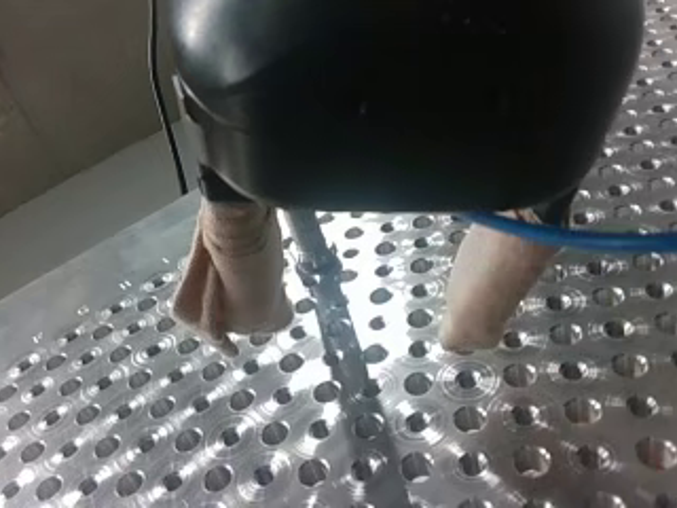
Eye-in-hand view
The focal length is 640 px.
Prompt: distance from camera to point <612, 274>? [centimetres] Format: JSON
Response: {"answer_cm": 20.1}

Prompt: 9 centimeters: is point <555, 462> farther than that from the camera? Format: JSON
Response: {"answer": true}

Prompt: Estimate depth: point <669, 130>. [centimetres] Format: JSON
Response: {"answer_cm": 25.8}

